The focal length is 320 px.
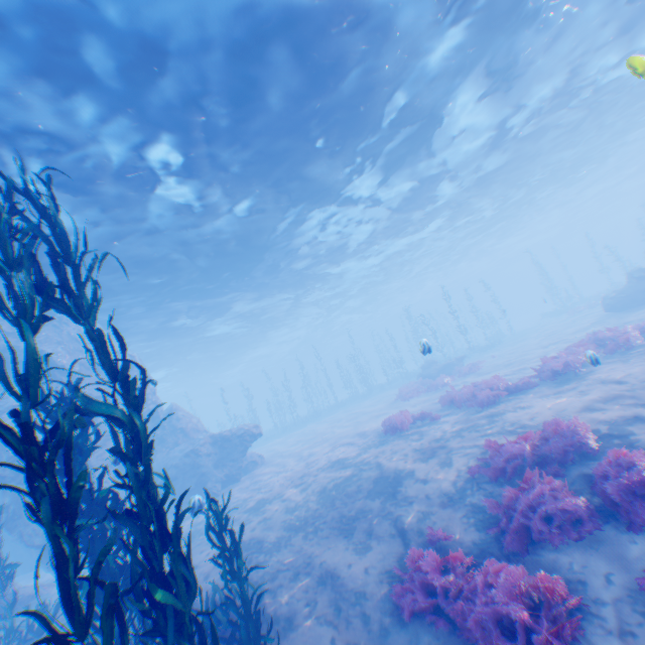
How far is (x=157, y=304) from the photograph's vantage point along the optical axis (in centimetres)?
2280

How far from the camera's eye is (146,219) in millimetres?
14211

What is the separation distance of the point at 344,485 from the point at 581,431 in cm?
670

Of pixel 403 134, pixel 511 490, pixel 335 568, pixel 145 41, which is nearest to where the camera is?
pixel 511 490

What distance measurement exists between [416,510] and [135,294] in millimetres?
19691

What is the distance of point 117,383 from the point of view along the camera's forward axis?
19.2m

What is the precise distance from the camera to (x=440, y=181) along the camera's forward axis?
2220 cm

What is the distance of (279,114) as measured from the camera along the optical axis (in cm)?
1180

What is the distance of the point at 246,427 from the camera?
19.2m

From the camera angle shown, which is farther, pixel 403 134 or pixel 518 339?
pixel 518 339

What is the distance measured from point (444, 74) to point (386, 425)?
591 inches

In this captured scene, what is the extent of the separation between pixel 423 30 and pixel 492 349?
27286 millimetres

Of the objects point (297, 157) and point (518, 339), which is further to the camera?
point (518, 339)

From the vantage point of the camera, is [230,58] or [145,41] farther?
[230,58]

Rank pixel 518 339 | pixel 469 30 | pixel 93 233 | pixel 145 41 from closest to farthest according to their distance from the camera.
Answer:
pixel 145 41 < pixel 469 30 < pixel 93 233 < pixel 518 339

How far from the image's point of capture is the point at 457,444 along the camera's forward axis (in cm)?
975

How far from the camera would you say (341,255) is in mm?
27969

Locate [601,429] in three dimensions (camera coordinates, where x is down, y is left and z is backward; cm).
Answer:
(232, -601, -696)

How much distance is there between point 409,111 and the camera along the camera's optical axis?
1437 centimetres

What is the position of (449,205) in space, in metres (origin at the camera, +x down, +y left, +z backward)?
(-9.81, -10.65, -26.94)

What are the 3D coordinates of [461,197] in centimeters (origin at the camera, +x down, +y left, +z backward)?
(-1021, -1127, -2623)

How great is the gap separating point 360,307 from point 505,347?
2908 centimetres

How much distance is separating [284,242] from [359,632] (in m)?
19.4
